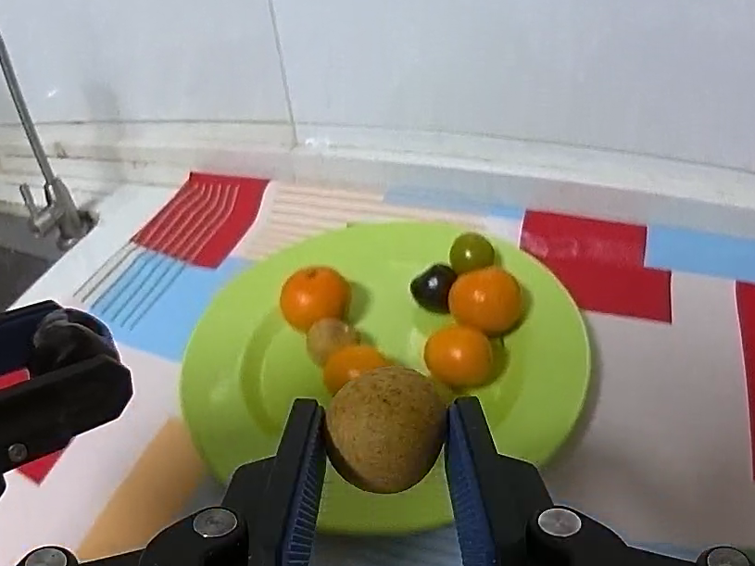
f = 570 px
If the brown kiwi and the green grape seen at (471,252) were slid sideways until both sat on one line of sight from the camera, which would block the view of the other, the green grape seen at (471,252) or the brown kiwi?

the brown kiwi

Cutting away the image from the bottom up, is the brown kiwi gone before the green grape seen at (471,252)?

yes

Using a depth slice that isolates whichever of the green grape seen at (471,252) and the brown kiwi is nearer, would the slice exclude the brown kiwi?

no

